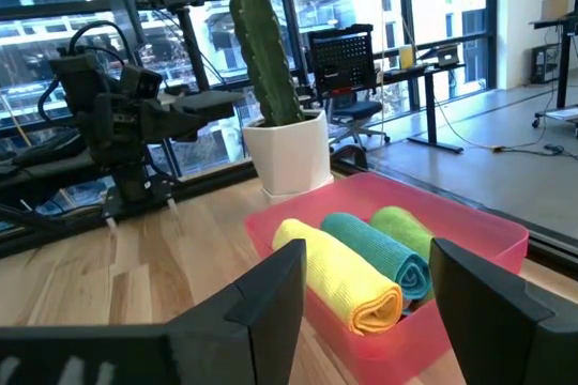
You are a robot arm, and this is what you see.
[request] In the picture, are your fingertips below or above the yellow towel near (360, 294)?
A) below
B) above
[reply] B) above
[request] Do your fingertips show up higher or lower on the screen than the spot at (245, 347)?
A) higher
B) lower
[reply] A) higher
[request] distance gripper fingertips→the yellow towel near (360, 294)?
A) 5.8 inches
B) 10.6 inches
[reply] A) 5.8 inches
